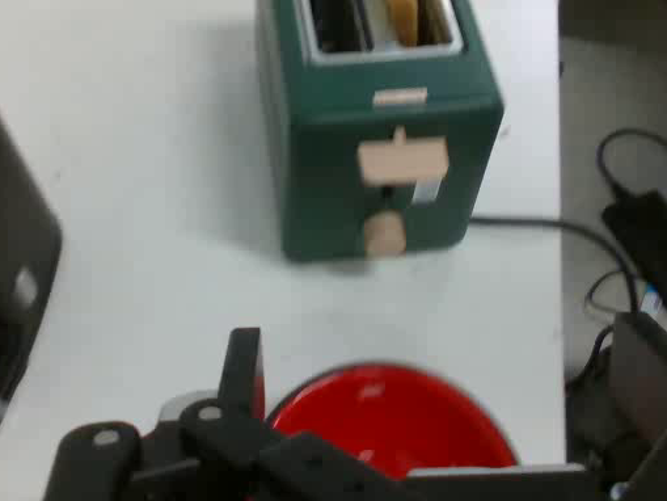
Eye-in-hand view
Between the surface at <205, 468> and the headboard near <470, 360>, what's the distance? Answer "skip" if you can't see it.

skip

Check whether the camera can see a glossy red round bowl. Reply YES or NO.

YES

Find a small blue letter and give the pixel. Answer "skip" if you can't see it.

skip

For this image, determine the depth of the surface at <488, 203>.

roughly 61.4 cm

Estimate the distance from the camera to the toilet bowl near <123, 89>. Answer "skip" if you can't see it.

skip

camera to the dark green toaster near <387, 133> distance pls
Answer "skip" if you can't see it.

roughly 45.8 cm

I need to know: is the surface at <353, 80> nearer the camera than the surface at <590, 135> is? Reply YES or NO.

YES

